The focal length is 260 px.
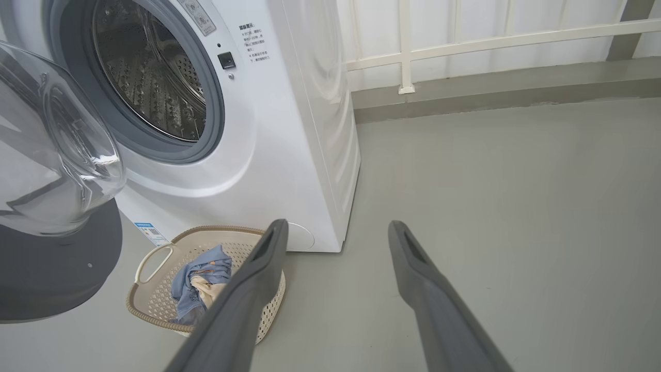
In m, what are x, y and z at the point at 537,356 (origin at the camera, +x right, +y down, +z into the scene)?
(0.311, 0.257, 0.371)

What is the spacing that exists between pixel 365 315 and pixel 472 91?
3.134 feet

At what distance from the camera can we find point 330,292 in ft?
1.759

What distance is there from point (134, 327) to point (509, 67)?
5.168 ft

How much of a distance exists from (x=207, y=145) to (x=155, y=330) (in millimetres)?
428

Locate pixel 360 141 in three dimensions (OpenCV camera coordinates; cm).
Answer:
(12.2, -17.2, 102.5)

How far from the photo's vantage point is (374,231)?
640 millimetres

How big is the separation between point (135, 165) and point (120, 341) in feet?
1.286

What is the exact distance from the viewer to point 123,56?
0.525 m

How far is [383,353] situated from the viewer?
423mm

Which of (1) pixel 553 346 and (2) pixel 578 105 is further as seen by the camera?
(2) pixel 578 105

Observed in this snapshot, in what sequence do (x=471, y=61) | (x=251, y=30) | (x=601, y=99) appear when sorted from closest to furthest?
(x=251, y=30), (x=601, y=99), (x=471, y=61)

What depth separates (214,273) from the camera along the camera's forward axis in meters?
0.498

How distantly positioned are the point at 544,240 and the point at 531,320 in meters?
0.186

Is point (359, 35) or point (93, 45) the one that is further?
point (359, 35)

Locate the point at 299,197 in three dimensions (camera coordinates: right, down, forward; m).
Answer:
(-0.058, 0.024, 0.498)

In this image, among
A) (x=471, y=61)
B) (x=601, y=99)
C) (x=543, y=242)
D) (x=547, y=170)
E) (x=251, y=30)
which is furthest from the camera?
(x=471, y=61)

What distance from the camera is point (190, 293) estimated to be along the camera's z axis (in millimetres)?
478

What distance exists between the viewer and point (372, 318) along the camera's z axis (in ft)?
1.553

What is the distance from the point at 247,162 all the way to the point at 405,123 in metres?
0.777

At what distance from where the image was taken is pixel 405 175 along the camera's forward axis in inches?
31.15

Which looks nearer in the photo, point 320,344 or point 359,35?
point 320,344

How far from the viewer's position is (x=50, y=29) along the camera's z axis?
0.382 metres
